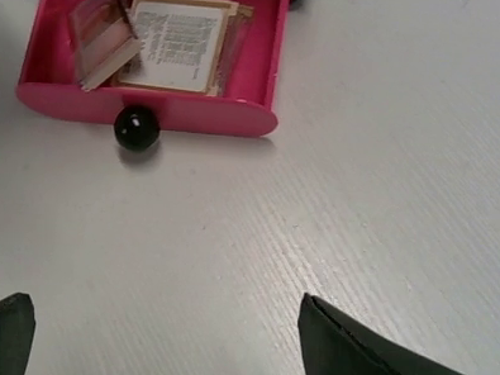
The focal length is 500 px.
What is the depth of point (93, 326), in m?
0.318
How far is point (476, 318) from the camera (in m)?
0.283
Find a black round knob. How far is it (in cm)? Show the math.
Pixel: (137, 127)
Endpoints: (114, 128), (160, 128)
Span in pixels = 160 − 114 = 46 px
True span ≈ 2.9 cm
Distance = focal length × true span / span in pixels = 500 × 2.9 / 46 = 31.5 cm
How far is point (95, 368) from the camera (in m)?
0.310
